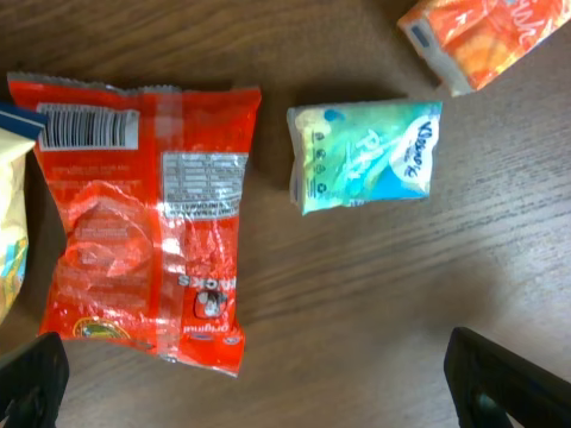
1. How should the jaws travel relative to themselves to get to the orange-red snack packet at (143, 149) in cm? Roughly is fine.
Left: 5 centimetres; up: 2 centimetres; forward: 9 centimetres.
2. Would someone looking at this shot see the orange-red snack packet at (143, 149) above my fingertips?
Yes.
